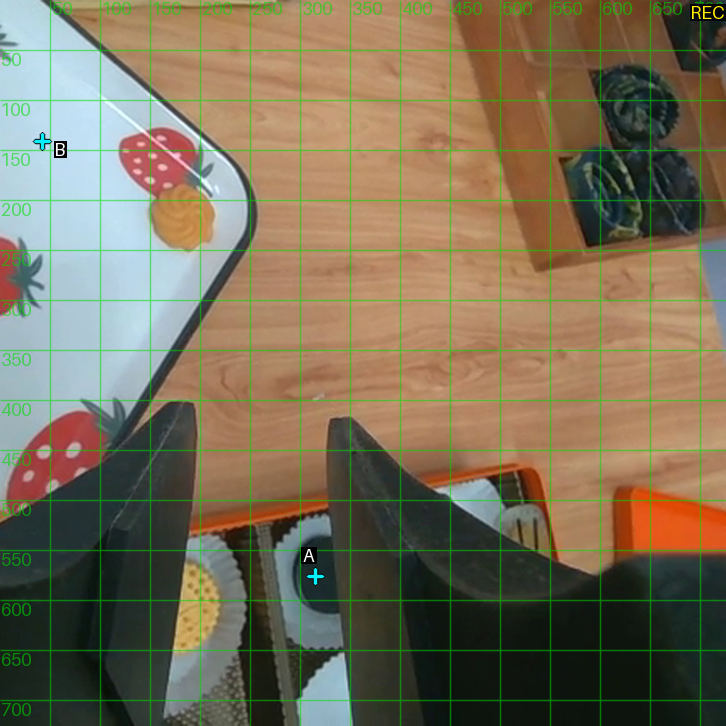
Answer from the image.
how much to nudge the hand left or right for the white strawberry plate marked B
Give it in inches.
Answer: 5.2in left
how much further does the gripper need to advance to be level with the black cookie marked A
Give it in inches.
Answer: 3.3in
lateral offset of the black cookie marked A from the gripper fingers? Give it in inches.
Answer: 1.3in right
